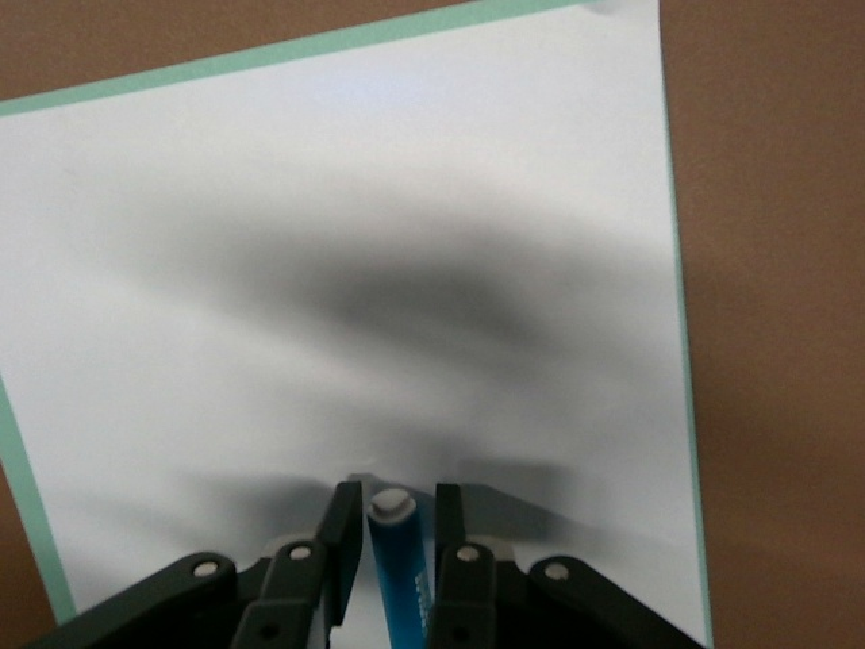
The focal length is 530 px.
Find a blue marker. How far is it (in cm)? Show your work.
Position in the image: (392, 517)
Endpoints: (377, 574), (425, 565)
Span in pixels = √((425 - 377)² + (574 - 565)²) = 49 px
Physical span ≈ 1.5 cm
Depth = focal length · physical span / span in pixels = 530 · 1.5 / 49 = 16.2 cm
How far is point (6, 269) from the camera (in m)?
0.160
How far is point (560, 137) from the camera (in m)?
0.145
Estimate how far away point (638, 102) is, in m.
0.142
